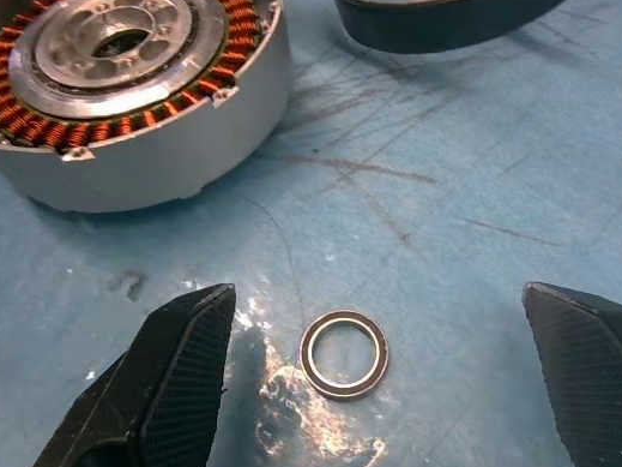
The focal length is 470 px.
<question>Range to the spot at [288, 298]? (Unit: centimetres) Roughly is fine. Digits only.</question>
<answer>12</answer>
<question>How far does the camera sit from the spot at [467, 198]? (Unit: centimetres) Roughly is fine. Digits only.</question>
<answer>13</answer>
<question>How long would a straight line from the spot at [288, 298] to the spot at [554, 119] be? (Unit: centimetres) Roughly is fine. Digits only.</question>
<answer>10</answer>
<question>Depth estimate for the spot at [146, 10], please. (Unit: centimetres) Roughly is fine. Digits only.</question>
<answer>14</answer>
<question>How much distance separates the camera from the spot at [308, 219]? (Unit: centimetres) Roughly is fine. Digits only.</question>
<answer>13</answer>
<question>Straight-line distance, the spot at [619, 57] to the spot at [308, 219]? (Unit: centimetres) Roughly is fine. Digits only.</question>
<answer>12</answer>
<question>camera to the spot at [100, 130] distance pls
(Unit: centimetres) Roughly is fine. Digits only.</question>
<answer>12</answer>
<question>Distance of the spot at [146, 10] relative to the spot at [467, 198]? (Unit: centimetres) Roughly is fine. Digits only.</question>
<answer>11</answer>
